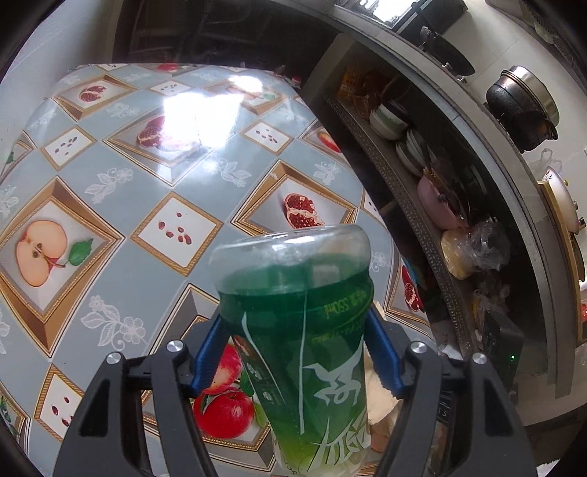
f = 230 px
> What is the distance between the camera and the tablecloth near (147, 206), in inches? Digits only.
7.2
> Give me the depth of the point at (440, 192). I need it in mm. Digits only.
642
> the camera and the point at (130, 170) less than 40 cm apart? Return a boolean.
True
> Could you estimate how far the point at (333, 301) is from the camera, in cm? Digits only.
7.3
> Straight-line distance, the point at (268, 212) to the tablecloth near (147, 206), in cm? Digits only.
13.1
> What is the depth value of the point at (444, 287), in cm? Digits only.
64.1
